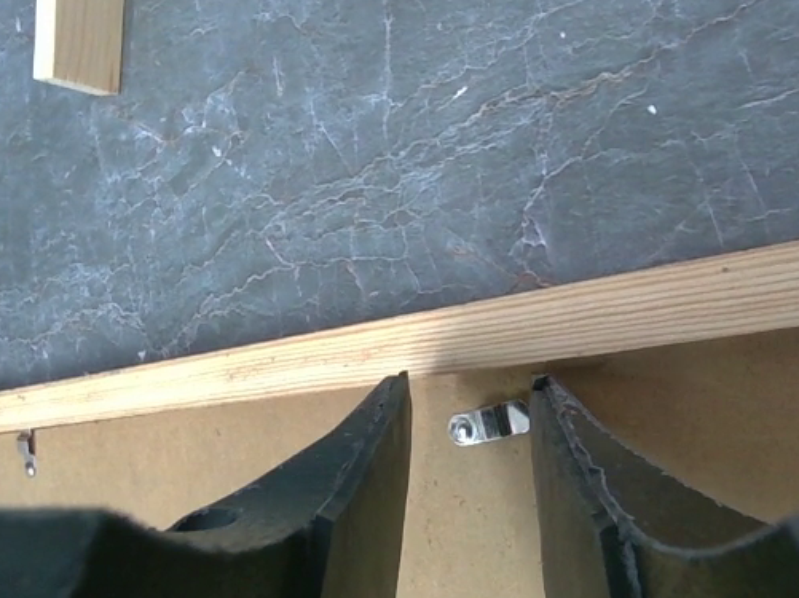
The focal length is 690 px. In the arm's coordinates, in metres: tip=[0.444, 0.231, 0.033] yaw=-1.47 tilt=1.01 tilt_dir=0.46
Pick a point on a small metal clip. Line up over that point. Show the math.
Small metal clip: at (496, 421)
Spot straight below the gripper: (509, 383)
Offset right in the image ≈ -0.003 m
Offset up in the image ≈ -0.009 m
Image right, in the arm's axes = (cos(yaw), sin(yaw)) = (cos(-1.47), sin(-1.47)) = (0.101, -0.995)
Image up, in the arm's axes = (-sin(yaw), cos(yaw)) = (0.995, 0.101)
Move = offset right × image right + offset up × image up = -0.003 × (0.101, -0.995) + (-0.009) × (0.995, 0.101) = (-0.009, 0.002) m
New position = tip + move = (0.444, 0.231) + (-0.009, 0.002) = (0.435, 0.233) m
Distance to move = √((-0.009)² + 0.002²) = 0.009 m
Lined up before the move (within 0.02 m)? 0.009 < 0.02, so yes
